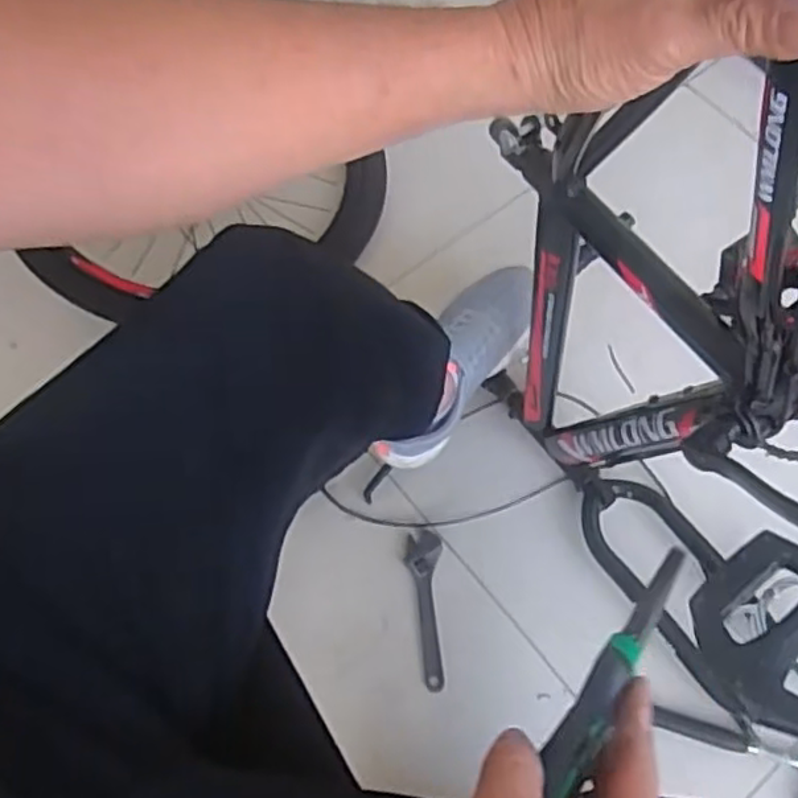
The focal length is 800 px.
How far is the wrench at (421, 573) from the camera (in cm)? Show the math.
Edges: (425, 528), (428, 690)
True size across the view ≈ 20.2 cm
Apparent size = sqrt((428 - 425)^2 + (690 - 528)^2) = 162 px
Distance from the camera = focal length * true size / apparent size = 800 * 20.2 / 162 = 99.8 cm
